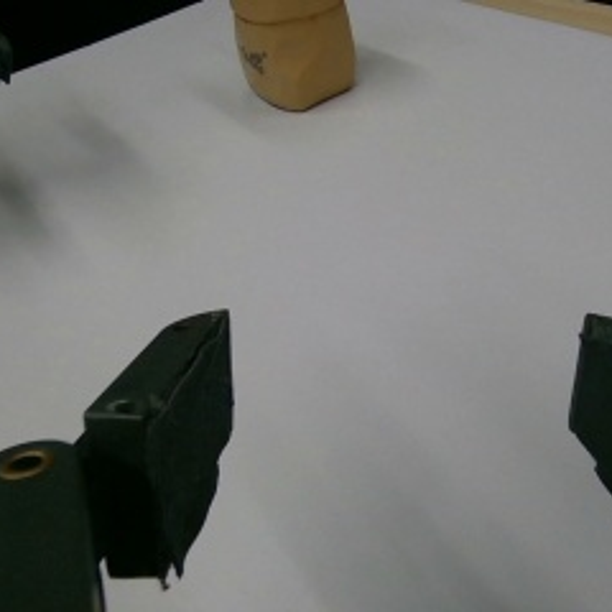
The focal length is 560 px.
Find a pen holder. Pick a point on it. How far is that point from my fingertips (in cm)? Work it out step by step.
Where the fingertips would meet: at (392, 338), depth ≈ 11.2 cm
Pen holder: at (294, 34), depth ≈ 33.5 cm
Ahead = object depth - fingertip depth = 33.5 - 11.2 = 22.3 cm
Right of the fingertips ≈ -4.2 cm
Down from the fingertips ≈ -17.1 cm
Straight-line distance = √(ahead² + right² + down²) = √(22.3² + (-4.2)² + (-17.1)²) = 28.4 cm
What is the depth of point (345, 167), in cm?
31.7
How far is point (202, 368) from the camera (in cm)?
8.3
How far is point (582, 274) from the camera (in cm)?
23.2
